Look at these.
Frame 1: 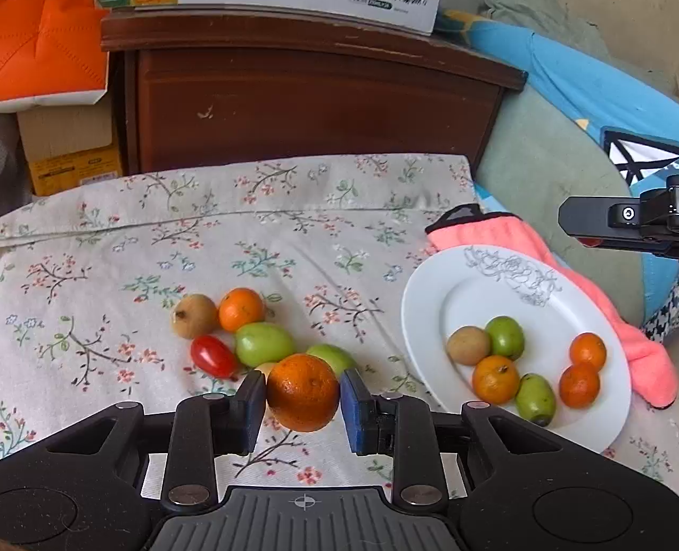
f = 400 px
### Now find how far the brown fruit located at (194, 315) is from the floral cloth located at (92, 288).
I'd say 94 millimeters.

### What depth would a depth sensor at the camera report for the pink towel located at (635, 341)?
About 284 millimeters from the camera.

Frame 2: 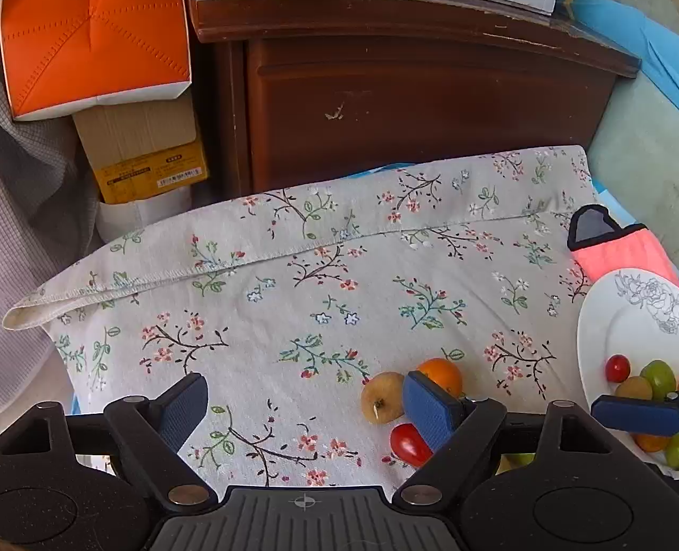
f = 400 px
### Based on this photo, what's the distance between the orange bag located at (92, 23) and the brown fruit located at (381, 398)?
Somewhere around 355 millimeters.

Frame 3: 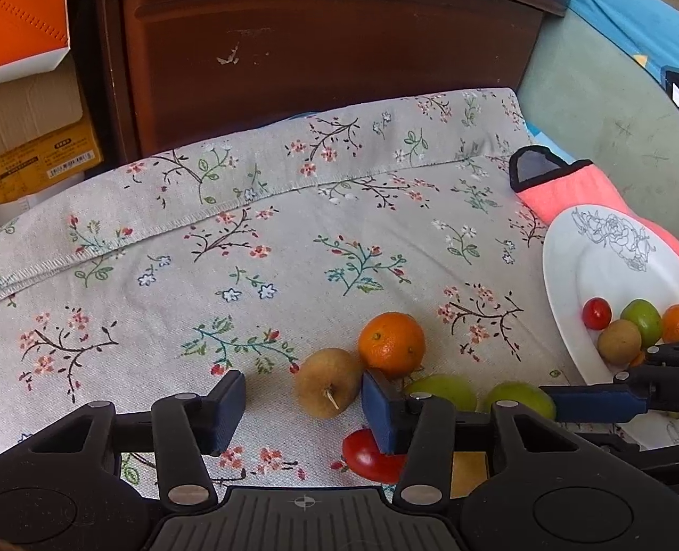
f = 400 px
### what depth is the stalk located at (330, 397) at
151 millimeters, roughly.

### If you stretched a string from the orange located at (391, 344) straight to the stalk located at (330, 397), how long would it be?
About 34 millimeters, straight-line.

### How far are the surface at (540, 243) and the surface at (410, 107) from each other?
Roughly 149 millimeters.

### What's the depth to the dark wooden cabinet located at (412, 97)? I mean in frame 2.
The camera is 297 millimeters from the dark wooden cabinet located at (412, 97).

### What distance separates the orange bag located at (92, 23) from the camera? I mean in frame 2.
The orange bag located at (92, 23) sits about 232 millimeters away.

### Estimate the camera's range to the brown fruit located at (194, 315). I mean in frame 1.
It's 226 millimeters away.

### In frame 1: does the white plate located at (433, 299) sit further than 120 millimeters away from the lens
yes

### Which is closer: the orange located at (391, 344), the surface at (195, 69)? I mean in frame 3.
The orange located at (391, 344) is closest.

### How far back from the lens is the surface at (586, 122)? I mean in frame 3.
Close to 390 millimeters.

